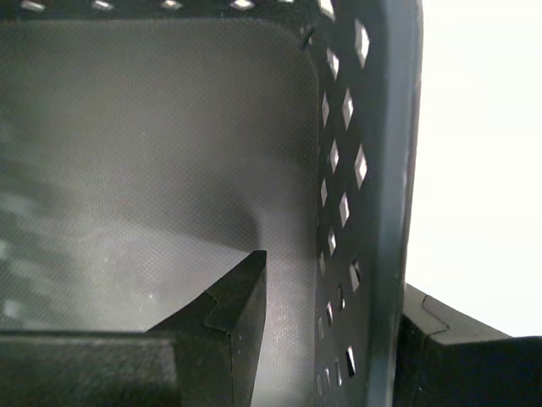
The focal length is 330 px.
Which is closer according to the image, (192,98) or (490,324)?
(192,98)

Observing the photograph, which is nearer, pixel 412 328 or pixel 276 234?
pixel 412 328

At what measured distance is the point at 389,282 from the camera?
5.3cm

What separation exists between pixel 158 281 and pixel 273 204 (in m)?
0.05

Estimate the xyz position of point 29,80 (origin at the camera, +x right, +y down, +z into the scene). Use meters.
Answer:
(-0.076, -0.038, 0.100)

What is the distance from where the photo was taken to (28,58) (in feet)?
0.32

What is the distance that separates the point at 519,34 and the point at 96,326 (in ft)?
0.57

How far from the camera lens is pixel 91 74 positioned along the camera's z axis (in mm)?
100

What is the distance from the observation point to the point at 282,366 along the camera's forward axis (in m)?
0.13

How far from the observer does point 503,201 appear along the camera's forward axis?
0.12 meters

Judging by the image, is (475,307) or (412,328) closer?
(412,328)

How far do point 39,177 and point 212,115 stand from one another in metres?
0.06

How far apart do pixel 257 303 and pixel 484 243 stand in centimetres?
9.0

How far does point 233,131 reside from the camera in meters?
0.10

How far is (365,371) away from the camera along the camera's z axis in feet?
0.20

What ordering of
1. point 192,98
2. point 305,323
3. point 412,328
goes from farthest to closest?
point 305,323
point 192,98
point 412,328

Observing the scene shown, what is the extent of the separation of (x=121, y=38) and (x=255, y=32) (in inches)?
1.58

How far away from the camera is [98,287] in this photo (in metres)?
0.12

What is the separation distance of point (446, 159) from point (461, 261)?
39mm

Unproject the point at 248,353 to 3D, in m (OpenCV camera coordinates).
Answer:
(-0.006, 0.033, 0.073)

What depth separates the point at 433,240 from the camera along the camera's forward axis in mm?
118

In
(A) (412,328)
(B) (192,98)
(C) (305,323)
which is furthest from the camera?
(C) (305,323)

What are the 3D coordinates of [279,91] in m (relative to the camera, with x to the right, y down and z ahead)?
(0.001, -0.035, 0.103)
